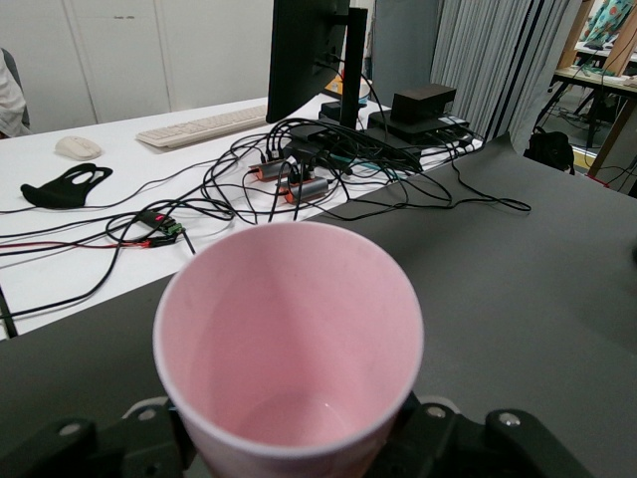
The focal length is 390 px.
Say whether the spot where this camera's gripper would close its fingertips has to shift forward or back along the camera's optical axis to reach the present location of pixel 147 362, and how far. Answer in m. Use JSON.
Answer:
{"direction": "forward", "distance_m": 0.283}

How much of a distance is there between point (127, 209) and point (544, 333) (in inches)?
28.49

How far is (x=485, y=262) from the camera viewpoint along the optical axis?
654mm

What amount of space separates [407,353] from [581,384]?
48.2cm

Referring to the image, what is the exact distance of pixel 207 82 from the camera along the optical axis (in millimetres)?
2238

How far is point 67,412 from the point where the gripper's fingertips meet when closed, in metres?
0.358

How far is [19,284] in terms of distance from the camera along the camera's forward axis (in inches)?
21.45

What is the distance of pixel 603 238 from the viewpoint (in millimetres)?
751

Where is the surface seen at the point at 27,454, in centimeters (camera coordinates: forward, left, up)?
(9.3, 7.1, -5.1)

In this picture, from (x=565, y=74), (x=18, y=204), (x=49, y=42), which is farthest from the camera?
(x=565, y=74)

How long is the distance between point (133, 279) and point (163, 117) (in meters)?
0.738

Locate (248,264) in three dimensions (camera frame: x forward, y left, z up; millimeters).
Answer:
(133, 25, -7)

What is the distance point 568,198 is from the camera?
879mm

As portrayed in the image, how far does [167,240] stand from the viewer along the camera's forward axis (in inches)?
25.40

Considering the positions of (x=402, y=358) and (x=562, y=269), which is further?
(x=562, y=269)

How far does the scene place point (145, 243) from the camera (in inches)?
24.90

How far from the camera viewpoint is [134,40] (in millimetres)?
1886

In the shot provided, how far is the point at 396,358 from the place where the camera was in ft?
0.394

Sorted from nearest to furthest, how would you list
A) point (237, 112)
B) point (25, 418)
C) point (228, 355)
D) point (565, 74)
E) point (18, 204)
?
point (228, 355), point (25, 418), point (18, 204), point (237, 112), point (565, 74)

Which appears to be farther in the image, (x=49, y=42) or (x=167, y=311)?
(x=49, y=42)

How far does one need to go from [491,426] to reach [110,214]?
740 millimetres

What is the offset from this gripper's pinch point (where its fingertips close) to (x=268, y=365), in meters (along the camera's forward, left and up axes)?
(0.003, 0.013, 0.009)

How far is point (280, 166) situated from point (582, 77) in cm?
209.9

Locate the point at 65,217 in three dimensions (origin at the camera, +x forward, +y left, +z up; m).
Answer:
(0.683, 0.458, 0.046)

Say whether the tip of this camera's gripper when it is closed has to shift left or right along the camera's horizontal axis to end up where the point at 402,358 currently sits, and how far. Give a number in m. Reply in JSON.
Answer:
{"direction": "right", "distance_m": 0.034}

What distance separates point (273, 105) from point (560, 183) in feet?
2.382

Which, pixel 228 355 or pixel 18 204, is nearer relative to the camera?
pixel 228 355
